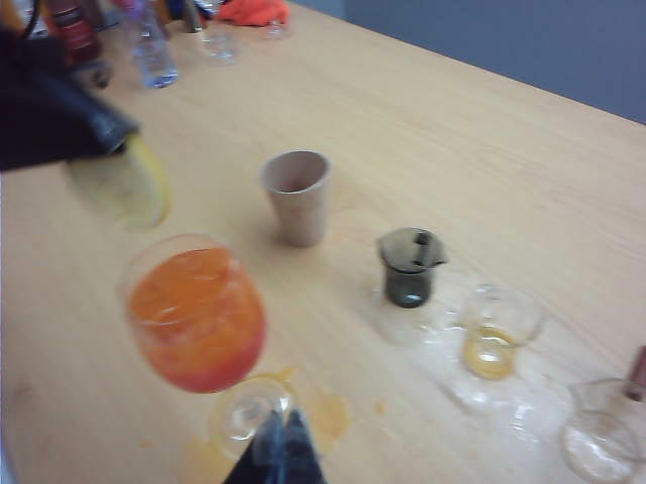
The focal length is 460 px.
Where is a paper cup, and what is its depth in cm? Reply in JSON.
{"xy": [296, 198], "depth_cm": 46.8}
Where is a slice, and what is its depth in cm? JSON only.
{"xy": [125, 184], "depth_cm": 24.2}
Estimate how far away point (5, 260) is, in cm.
57.0
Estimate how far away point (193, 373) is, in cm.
26.4
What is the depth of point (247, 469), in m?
0.080
